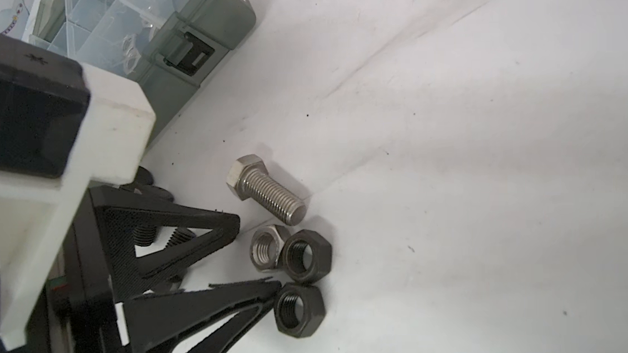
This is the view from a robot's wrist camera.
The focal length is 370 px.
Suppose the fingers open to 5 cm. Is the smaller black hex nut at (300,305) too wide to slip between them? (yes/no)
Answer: no
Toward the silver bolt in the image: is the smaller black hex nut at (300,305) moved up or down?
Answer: up
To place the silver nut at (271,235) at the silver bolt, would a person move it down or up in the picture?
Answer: up
